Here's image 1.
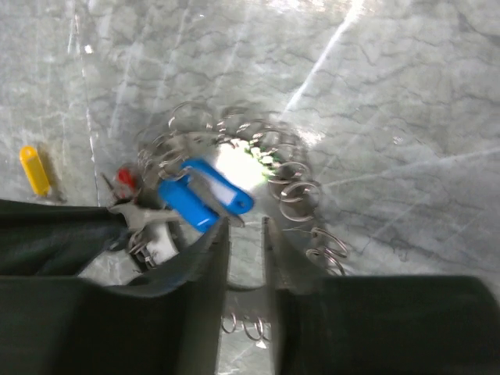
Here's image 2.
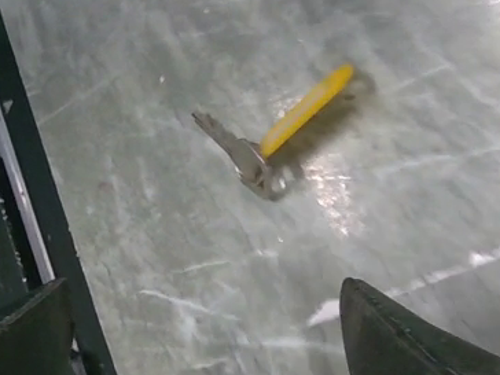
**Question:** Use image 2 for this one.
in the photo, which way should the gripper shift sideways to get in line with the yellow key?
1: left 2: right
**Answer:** 2

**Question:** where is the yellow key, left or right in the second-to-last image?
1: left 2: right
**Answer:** 1

